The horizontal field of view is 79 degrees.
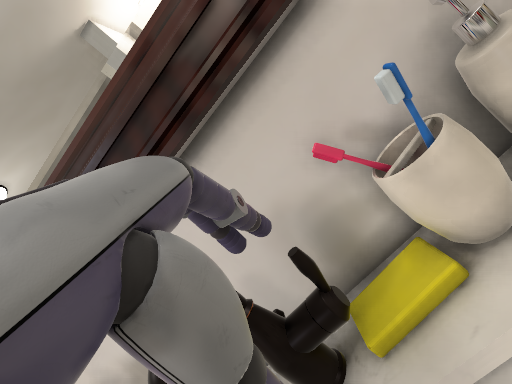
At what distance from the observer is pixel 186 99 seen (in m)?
0.32

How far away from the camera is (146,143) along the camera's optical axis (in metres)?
0.33

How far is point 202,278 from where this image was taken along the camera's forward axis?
0.275ft

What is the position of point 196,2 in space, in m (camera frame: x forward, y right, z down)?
(0.294, -0.056, -0.179)

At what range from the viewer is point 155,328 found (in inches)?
3.00

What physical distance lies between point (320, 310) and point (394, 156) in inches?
6.83

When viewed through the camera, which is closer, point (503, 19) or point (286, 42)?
point (503, 19)

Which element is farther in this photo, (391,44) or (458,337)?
(391,44)

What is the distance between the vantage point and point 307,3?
314 mm

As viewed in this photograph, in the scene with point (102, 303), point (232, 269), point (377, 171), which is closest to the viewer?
point (102, 303)

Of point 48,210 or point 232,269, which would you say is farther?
point 232,269

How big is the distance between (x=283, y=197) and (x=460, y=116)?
0.690ft

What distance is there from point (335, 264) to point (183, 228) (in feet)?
0.65

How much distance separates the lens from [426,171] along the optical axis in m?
0.25

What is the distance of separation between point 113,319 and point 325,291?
0.847 feet

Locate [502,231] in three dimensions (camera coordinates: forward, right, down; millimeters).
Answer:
(269, 213, 34)

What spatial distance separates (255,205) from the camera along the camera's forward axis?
0.38m

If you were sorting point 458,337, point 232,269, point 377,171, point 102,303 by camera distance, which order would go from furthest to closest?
point 232,269, point 377,171, point 458,337, point 102,303

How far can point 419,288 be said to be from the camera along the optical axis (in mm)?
281

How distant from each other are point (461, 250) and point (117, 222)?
32.4 cm

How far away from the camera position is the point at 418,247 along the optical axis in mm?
319

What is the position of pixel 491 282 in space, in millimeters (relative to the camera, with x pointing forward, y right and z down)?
(252, 191, 73)

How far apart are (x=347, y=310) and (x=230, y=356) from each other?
0.24 metres
